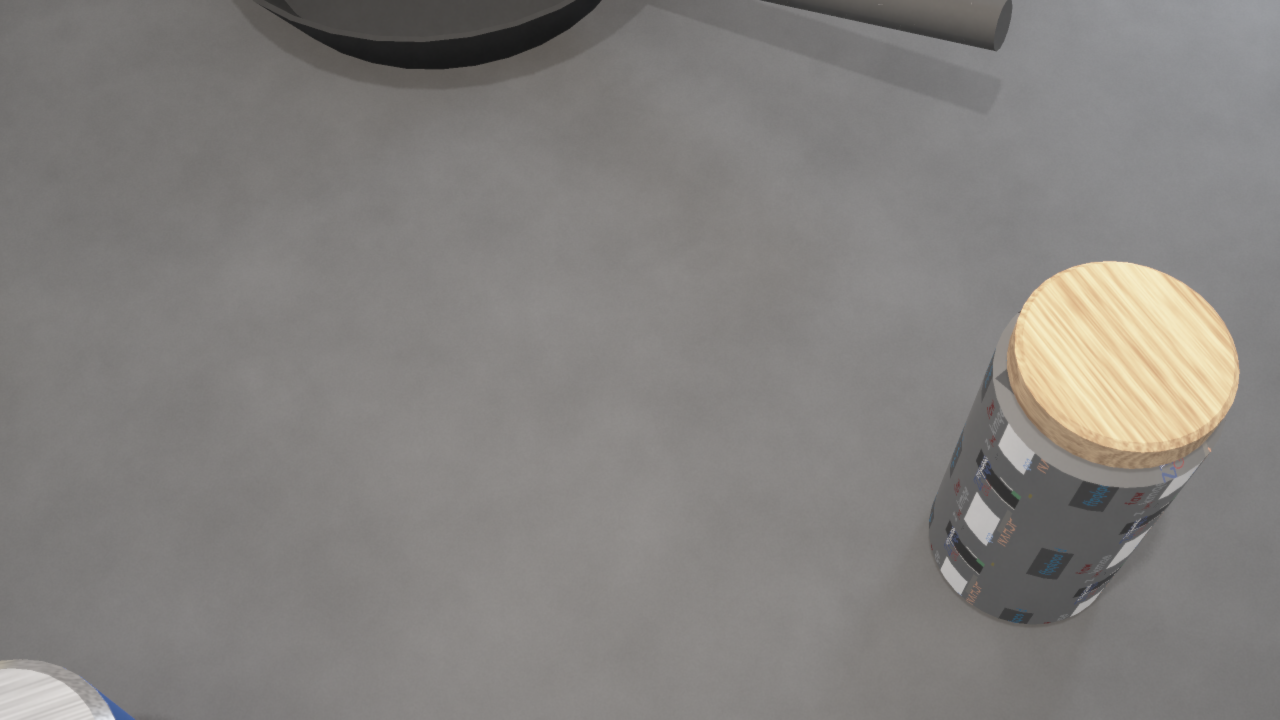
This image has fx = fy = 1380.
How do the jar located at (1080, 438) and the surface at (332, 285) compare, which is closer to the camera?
The jar located at (1080, 438).
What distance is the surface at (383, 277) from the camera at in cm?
About 59.8 cm.
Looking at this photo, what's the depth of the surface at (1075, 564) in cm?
About 45.6 cm.
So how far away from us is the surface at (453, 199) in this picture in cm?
About 61.8 cm.
